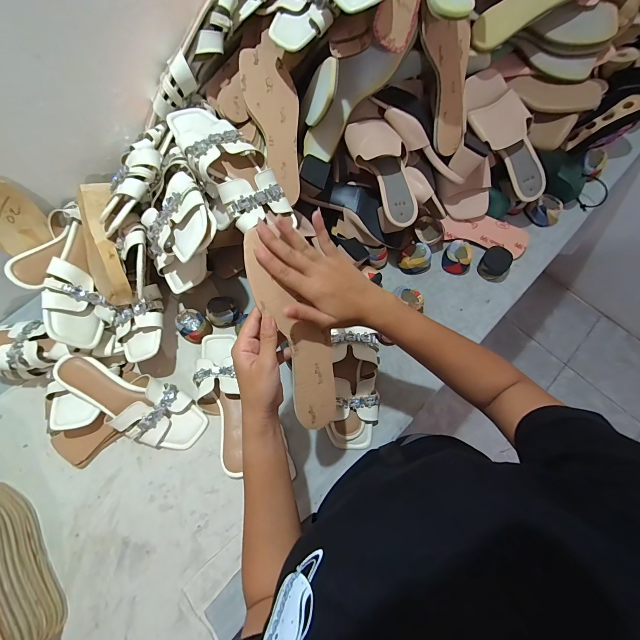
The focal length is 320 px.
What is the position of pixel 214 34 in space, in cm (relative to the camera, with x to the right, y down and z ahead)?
(-15.4, -41.6, 46.0)

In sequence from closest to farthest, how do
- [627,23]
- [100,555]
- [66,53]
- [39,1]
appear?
1. [39,1]
2. [66,53]
3. [100,555]
4. [627,23]

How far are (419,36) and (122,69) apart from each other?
45.2 cm

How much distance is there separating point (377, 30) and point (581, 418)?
50.8 centimetres

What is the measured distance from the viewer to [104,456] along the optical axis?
20.57 inches

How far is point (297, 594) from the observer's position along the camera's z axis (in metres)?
0.203

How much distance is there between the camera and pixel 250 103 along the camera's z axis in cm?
49.6

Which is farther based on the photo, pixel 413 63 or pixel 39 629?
pixel 413 63

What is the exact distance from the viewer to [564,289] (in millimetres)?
1396

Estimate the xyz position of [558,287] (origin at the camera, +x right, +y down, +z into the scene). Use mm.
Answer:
(1058, -144, 1400)

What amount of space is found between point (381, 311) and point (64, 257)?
19.82 inches

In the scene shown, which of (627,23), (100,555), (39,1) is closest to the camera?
(39,1)

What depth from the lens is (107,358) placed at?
1.767 feet

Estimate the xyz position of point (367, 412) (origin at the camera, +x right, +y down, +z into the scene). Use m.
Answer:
(0.077, 0.150, 0.512)

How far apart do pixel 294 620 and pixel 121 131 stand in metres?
0.699

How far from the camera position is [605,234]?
1.110 metres

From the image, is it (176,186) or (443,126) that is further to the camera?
(443,126)

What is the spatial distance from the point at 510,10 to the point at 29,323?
91.5cm

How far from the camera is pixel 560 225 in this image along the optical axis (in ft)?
2.087

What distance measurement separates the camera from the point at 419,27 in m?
0.453

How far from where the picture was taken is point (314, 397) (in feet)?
1.216

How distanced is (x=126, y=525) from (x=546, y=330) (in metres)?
1.531

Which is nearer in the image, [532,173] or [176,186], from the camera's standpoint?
[176,186]
